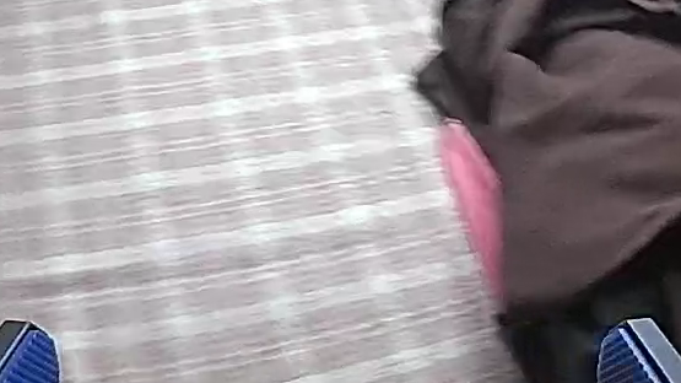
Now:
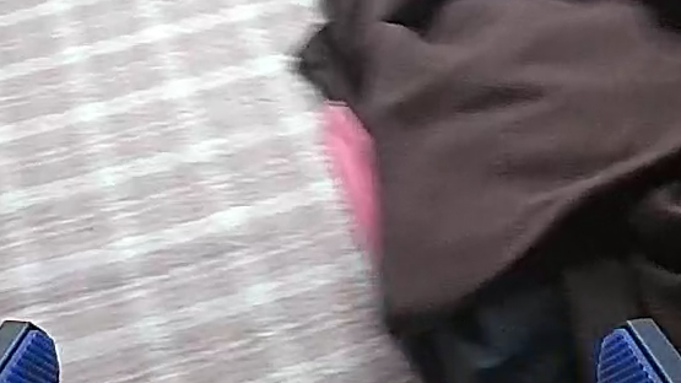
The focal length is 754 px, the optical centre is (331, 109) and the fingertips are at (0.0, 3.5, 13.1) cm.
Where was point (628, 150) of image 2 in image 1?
out of view
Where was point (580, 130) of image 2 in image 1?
out of view
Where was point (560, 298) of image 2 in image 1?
[660, 296]
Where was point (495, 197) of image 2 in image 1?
[608, 206]
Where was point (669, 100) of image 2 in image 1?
out of view
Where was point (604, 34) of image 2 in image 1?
out of view
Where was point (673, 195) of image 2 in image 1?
out of view
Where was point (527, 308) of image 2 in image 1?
[635, 302]
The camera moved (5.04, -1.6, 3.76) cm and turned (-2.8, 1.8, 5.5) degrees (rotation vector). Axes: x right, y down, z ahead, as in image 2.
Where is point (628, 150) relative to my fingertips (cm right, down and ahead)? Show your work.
Same point in image 1: out of view, so can't triangulate
Estimated depth ≈ 24.2 cm
Right of the camera ≈ 10.1 cm
Down from the camera ≈ 1.4 cm
From the fingertips = (right, down, depth) - fingertips = (10.1, 1.4, 24.2) - (0.0, 3.5, 13.1) = (10.1, -2.1, 11.1) cm
Would closing now pinch that exact spot? no
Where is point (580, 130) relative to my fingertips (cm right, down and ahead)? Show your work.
Same point in image 1: out of view, so can't triangulate
Estimated depth ≈ 25.5 cm
Right of the camera ≈ 8.7 cm
Down from the camera ≈ 0.7 cm
From the fingertips = (right, down, depth) - fingertips = (8.7, 0.7, 25.5) - (0.0, 3.5, 13.1) = (8.7, -2.8, 12.4) cm
Would closing now pinch that exact spot? no
